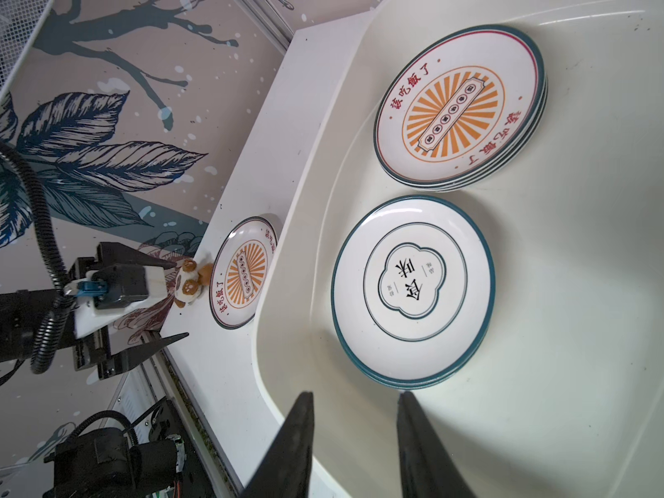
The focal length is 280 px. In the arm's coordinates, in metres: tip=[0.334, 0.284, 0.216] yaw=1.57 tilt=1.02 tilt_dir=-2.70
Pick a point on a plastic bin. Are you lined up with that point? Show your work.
Plastic bin: at (604, 258)
Spot straight below the gripper: (481, 384)
Offset right in the picture ~ 0.107 m
Offset up in the picture ~ 0.085 m
Picture right, in the arm's axes = (cos(yaw), sin(yaw)) = (cos(1.57), sin(1.57)) = (0.001, 1.000)
Picture up, in the arm's axes = (-sin(yaw), cos(yaw)) = (-1.000, 0.001)
Move = offset right * picture right + offset up * picture up = 0.107 * (0.001, 1.000) + 0.085 * (-1.000, 0.001) = (-0.085, 0.107) m
Target = tip + move = (0.334, 0.284) + (-0.085, 0.107) = (0.249, 0.391) m
Length of the move = sqrt((-0.085)**2 + 0.107**2) = 0.137 m
Lined up (within 0.02 m)? 0.137 >= 0.02, so no
